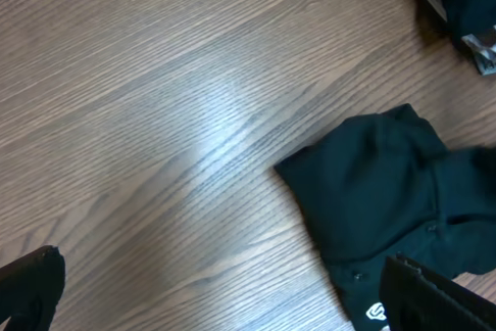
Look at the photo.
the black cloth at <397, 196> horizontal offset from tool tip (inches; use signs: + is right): +6.7
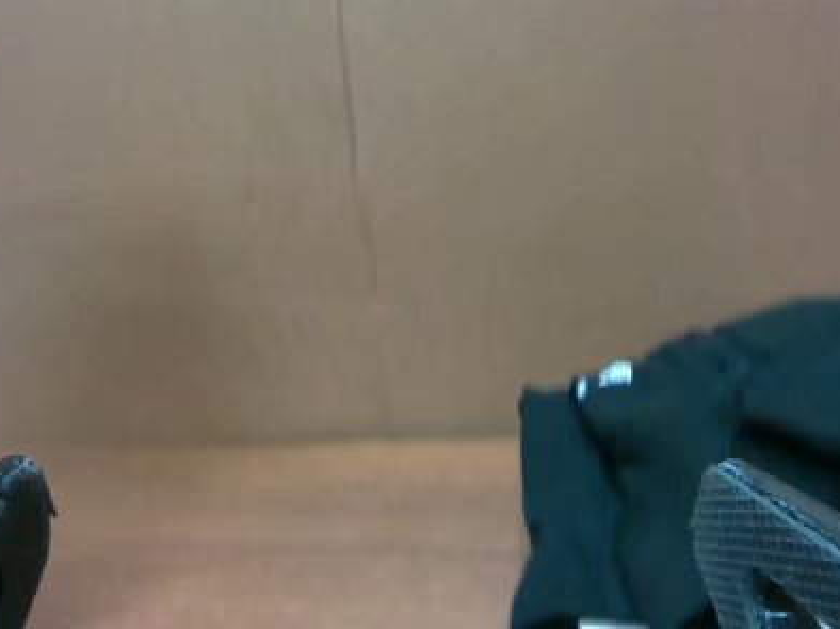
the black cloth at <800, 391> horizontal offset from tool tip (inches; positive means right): +8.2
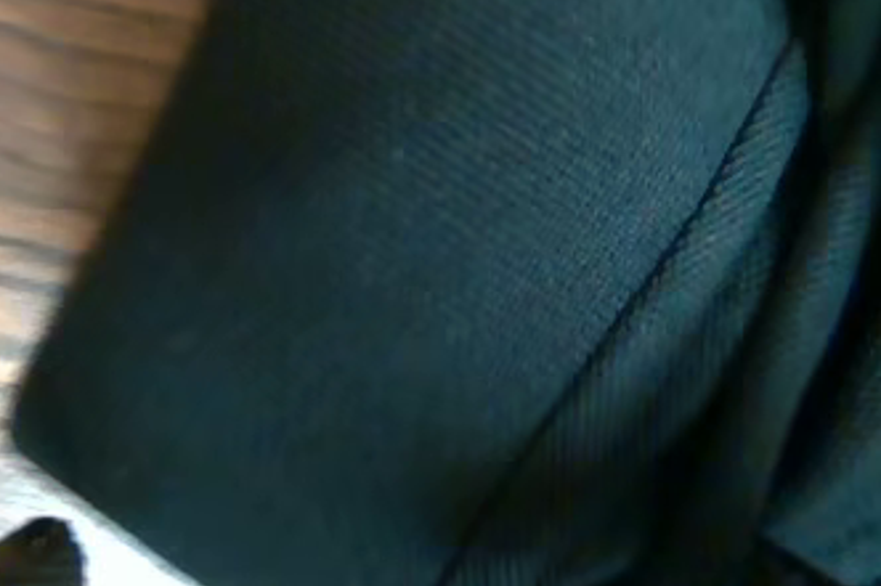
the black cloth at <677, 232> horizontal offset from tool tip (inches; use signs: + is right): +1.2
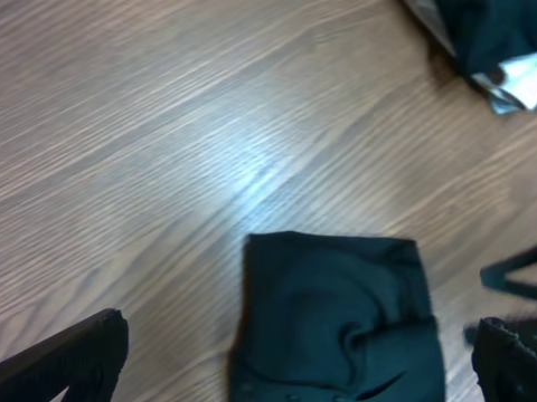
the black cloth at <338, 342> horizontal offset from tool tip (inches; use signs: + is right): +1.1
